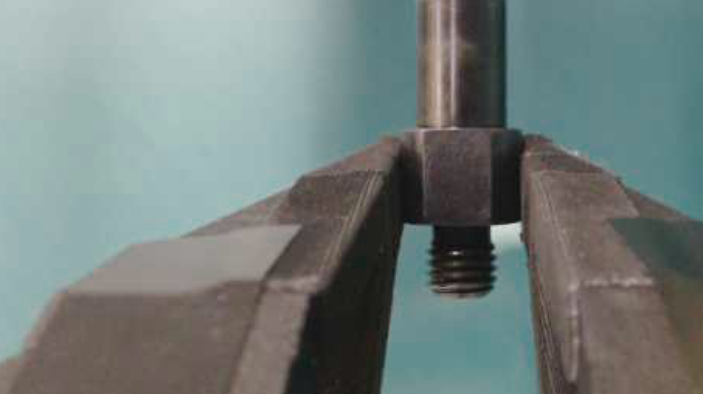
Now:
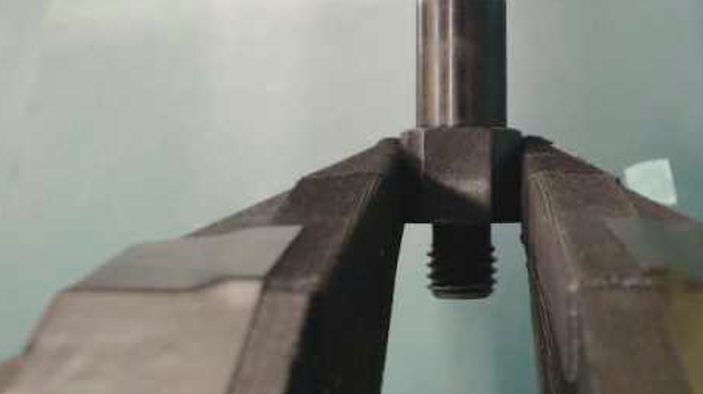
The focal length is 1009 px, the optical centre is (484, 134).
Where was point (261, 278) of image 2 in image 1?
on the gripper
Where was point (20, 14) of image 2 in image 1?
out of view
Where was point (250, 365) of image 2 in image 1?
on the gripper
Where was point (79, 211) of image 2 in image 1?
out of view
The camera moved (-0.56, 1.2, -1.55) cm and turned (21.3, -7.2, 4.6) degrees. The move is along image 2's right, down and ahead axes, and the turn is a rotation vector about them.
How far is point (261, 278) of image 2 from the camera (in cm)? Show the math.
Same point in image 1: it moves with the camera, so can't triangulate
Estimated depth ≈ 8.1 cm
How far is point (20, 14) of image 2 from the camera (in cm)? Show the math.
Same point in image 1: out of view, so can't triangulate
Estimated depth ≈ 29.9 cm
